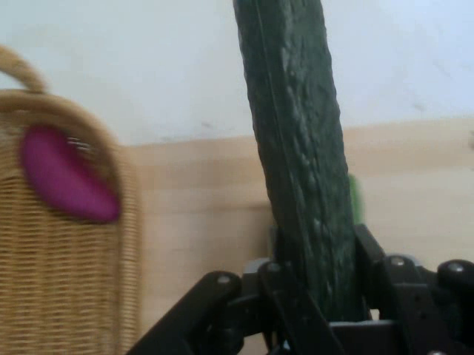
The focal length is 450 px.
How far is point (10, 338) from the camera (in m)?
0.377
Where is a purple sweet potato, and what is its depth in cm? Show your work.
Pixel: (60, 175)
Edge pixels: (25, 134), (98, 221)
Apparent size = √((98 - 25)² + (221 - 134)²) = 114 px
Actual size ≈ 9.9 cm
Distance = focal length · actual size / apparent size = 450 · 9.9 / 114 = 39.1 cm
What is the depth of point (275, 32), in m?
0.152
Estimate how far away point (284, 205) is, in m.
0.158
